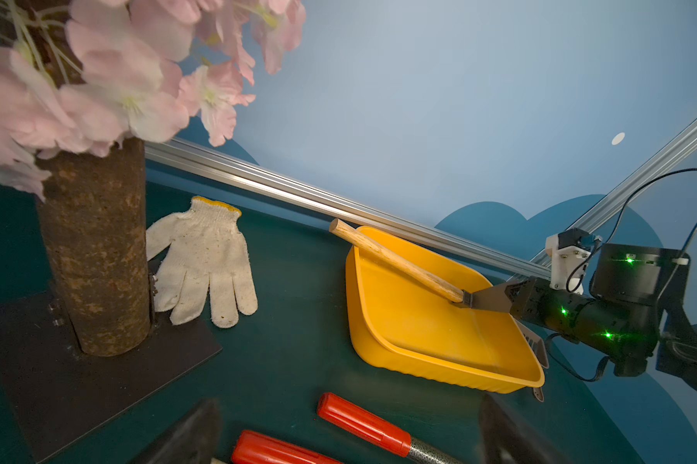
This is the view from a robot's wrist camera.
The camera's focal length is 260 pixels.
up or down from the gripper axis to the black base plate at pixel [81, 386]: down
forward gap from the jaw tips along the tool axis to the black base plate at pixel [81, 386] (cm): 8.4
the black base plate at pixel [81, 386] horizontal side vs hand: left
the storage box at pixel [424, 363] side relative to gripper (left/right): right
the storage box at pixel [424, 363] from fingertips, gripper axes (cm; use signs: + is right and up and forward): (10.0, -18.7, 17.9)
